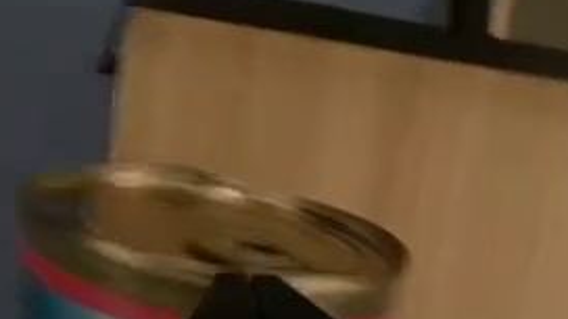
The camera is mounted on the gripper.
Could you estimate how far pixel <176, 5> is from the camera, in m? About 0.208m
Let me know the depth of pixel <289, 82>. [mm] About 244mm
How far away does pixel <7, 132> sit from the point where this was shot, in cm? About 35.8cm
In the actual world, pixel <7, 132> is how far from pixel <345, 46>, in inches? About 8.1in
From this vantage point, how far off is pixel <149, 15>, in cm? About 22.9cm
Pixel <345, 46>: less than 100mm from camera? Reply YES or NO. NO
